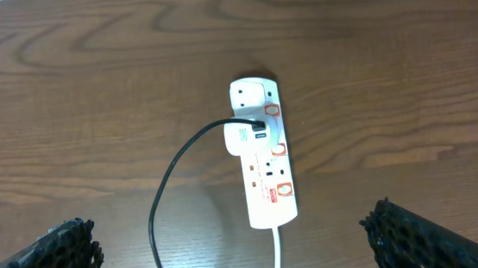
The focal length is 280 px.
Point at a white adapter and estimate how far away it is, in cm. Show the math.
Pixel: (254, 142)
Endpoints: (245, 78), (270, 227)
Size in the image = √((270 − 245)² + (227 − 78)²) = 151 px
Actual size ≈ 20.6 cm
Depth = focal length × actual size ÷ size in the image = 280 × 20.6 ÷ 151 = 38.2 cm
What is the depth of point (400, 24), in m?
0.405
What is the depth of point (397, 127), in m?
0.392
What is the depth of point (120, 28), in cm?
45.2
